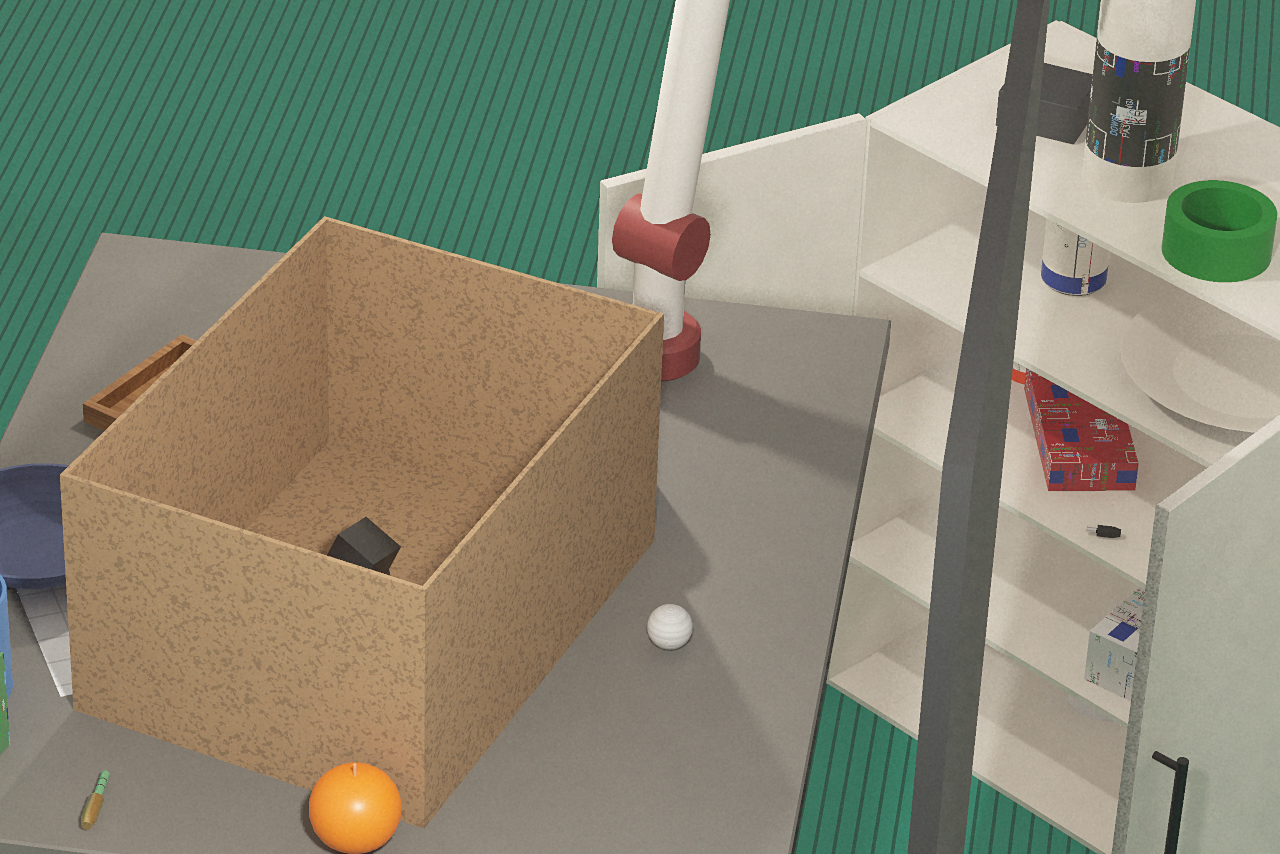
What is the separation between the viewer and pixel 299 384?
3390 mm

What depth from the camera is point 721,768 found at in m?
3.151

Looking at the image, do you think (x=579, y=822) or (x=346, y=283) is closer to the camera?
(x=579, y=822)

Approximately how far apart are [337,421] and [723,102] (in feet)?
7.001

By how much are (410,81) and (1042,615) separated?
1.546m

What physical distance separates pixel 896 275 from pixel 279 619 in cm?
131.7

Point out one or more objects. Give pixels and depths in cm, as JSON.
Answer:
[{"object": "ball", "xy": [669, 626], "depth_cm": 324.4}, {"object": "plug", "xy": [94, 803], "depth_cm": 307.7}]

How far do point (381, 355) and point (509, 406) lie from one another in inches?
4.61

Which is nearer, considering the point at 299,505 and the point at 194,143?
the point at 299,505

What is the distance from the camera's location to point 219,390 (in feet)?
10.682

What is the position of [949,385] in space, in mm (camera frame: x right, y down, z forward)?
(322, -43, 4364)

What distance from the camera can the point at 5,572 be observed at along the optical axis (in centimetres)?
331.3

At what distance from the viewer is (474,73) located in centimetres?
556.1

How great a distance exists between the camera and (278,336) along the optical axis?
131.04 inches

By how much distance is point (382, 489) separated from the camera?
3423mm

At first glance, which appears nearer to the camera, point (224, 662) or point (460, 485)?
point (224, 662)

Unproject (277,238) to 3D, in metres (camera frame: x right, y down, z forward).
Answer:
(-0.451, -0.234, 5.215)

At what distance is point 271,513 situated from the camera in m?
3.391
